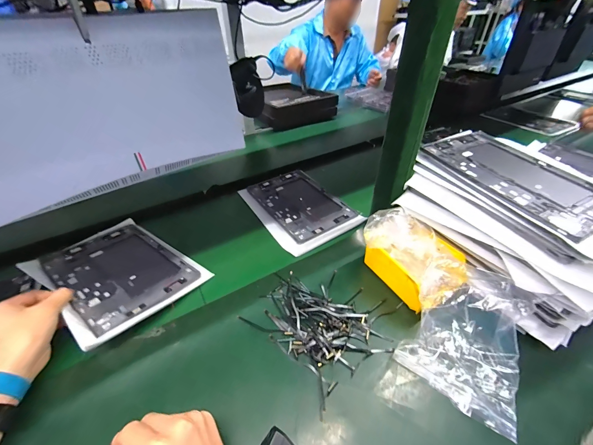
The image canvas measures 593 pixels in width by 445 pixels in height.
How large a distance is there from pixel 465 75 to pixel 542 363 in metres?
1.258

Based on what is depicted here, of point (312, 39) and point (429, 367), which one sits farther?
point (312, 39)

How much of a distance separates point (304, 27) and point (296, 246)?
4.552 ft

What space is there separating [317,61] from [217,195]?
120.9cm

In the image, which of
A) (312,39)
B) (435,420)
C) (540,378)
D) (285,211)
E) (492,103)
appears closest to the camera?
(435,420)

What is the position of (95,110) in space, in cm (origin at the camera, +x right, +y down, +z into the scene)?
(-36.5, -20.4, 47.6)

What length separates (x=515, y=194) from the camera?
0.383 meters

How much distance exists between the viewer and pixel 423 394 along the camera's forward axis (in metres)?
0.328

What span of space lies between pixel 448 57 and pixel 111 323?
2.306 meters

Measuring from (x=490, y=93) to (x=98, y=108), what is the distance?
1.310 meters

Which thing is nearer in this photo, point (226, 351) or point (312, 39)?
point (226, 351)

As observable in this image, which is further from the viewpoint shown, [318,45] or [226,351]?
[318,45]

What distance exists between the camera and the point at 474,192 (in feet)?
1.345

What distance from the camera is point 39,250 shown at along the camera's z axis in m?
0.546

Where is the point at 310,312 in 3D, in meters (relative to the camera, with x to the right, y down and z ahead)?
(0.022, 0.140, 0.407)

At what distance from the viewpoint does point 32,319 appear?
0.344 m

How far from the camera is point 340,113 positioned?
1.127 meters

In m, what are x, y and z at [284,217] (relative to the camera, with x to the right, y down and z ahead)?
(-0.027, -0.011, 0.603)

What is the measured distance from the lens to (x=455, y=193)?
0.429 metres

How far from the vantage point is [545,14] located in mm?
951

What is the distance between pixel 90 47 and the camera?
15.77 inches

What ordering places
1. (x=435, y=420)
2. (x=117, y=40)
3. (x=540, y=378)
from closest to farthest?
(x=435, y=420)
(x=540, y=378)
(x=117, y=40)

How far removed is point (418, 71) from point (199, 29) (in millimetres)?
403
